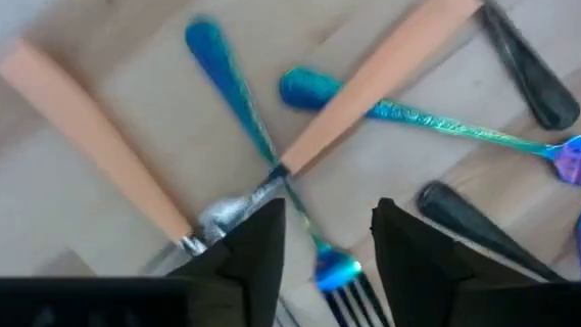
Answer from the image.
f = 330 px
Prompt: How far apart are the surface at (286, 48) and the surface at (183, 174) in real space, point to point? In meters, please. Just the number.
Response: 0.079

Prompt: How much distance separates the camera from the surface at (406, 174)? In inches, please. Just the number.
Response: 6.6

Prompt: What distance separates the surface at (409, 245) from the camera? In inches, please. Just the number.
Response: 3.0

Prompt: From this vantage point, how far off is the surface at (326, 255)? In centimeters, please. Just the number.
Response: 17.0

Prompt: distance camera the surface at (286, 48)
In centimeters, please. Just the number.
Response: 15.8

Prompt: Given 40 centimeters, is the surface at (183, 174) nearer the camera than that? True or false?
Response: True.

